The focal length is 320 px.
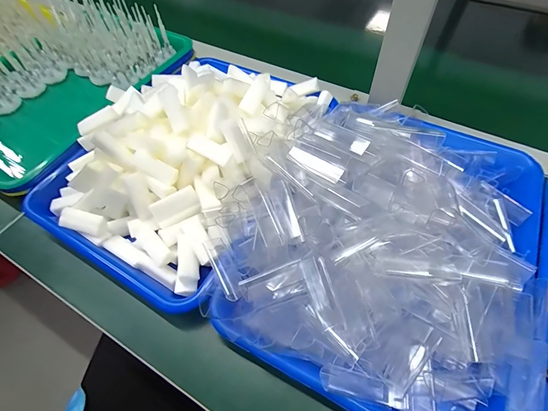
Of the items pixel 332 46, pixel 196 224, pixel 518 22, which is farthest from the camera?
pixel 332 46

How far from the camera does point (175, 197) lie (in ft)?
1.030

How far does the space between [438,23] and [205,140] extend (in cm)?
108.9

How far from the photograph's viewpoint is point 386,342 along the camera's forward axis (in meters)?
0.258

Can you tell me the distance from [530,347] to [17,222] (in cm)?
51.5

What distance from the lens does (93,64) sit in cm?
46.1

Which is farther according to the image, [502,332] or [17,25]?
[17,25]

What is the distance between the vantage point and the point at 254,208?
0.291 m

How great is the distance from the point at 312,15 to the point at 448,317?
197.6cm

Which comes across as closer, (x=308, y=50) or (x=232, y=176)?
(x=232, y=176)

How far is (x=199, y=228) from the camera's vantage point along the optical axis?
0.308 meters

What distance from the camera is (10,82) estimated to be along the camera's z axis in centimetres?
47.1

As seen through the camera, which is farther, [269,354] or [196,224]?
[196,224]

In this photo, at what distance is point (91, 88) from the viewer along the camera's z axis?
1.640ft

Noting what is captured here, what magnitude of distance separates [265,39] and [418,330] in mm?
1991

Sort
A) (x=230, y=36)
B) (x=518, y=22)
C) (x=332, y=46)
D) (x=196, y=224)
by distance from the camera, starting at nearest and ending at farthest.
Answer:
(x=196, y=224) → (x=518, y=22) → (x=230, y=36) → (x=332, y=46)

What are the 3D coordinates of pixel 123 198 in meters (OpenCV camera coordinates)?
(-0.154, -0.008, 0.324)

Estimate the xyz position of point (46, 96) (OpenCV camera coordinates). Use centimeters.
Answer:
(-33.8, -16.1, 47.0)

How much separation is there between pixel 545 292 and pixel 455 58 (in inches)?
45.28

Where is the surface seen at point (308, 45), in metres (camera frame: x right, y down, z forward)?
(0.219, -1.006, 1.988)

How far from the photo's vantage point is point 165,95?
324 millimetres

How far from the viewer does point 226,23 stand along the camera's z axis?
1.654 m

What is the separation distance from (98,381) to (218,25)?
1.676 metres
